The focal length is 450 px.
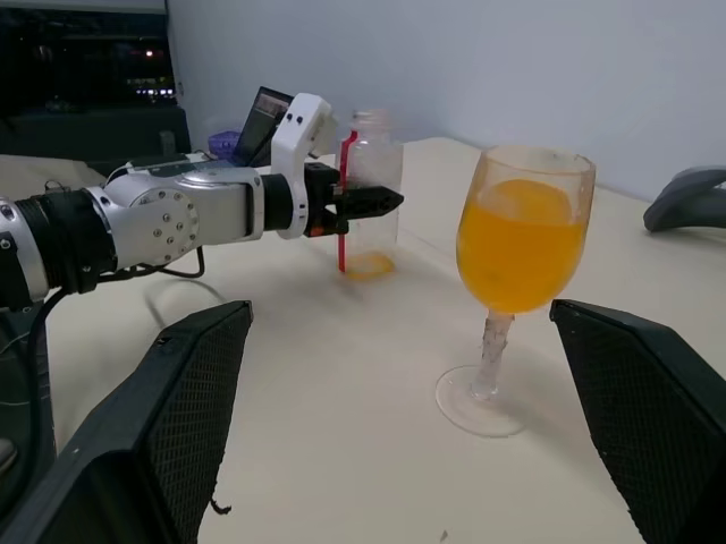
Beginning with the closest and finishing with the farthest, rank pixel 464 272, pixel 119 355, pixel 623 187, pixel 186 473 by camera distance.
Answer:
1. pixel 186 473
2. pixel 464 272
3. pixel 119 355
4. pixel 623 187

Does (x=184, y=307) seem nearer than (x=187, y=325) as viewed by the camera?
No

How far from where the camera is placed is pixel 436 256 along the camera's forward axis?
1.561ft

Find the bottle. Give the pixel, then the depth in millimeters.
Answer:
(377, 162), 383 millimeters

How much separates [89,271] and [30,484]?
124mm

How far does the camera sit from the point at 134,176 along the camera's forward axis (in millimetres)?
301

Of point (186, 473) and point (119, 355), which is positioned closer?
point (186, 473)

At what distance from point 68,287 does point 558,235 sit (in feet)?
0.934

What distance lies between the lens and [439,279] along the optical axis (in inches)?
17.20

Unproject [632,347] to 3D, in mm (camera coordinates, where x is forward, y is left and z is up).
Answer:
(74, -46, -13)

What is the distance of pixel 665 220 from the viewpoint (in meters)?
0.525

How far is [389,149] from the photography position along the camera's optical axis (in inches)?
15.12

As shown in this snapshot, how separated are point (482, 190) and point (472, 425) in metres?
0.152

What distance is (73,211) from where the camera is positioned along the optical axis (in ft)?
0.885

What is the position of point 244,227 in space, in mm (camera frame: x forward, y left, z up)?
(347, 88, 34)

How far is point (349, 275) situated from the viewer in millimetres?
436

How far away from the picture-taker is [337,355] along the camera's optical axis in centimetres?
33.9

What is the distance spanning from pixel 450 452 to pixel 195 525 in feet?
0.738
